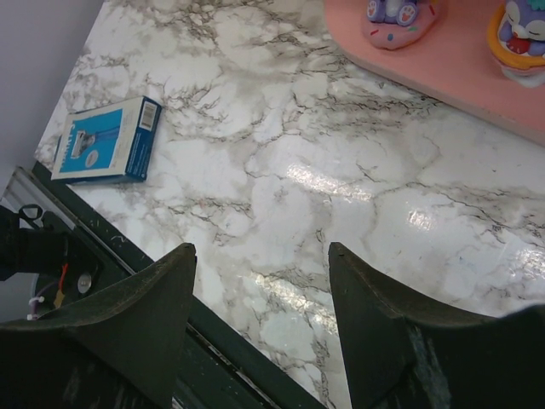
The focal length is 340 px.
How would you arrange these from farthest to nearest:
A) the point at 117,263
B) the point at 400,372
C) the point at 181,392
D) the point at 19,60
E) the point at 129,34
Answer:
the point at 19,60, the point at 129,34, the point at 117,263, the point at 181,392, the point at 400,372

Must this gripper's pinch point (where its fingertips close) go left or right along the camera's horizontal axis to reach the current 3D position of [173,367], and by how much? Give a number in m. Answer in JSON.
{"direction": "left", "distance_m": 0.028}

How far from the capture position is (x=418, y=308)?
0.248 ft

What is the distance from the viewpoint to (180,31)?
492 mm

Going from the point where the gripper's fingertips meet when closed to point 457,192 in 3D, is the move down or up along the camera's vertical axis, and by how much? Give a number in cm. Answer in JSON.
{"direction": "up", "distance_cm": 3.1}

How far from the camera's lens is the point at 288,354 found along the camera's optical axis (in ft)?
0.981

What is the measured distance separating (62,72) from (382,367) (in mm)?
802

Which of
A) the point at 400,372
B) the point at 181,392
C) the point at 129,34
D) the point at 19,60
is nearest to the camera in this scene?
the point at 400,372

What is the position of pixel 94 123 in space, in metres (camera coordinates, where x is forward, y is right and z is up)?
(0.506, -0.276, 0.127)

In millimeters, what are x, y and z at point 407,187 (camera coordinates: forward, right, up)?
(278, 111, 15)

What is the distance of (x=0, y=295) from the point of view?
593mm

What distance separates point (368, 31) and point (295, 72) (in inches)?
4.08

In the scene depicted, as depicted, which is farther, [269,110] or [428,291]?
[269,110]

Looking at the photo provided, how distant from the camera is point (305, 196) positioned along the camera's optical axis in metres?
0.325

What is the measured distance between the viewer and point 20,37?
59.7 cm

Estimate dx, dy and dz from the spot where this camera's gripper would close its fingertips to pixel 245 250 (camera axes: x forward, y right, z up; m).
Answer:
(0.198, -0.024, -0.026)

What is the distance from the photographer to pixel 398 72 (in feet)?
0.898

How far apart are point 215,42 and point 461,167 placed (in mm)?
347

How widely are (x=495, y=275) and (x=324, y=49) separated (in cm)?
26.5

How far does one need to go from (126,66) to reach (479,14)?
50.3 cm

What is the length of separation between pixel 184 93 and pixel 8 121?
422 mm

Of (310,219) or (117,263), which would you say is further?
(117,263)

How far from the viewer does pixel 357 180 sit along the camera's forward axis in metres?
0.302

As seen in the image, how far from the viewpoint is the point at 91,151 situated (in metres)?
0.493

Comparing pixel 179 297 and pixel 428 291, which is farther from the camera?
pixel 428 291

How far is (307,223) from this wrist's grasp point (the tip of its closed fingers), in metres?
0.172

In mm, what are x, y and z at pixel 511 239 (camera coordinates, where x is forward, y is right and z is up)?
(234, 168, -23)
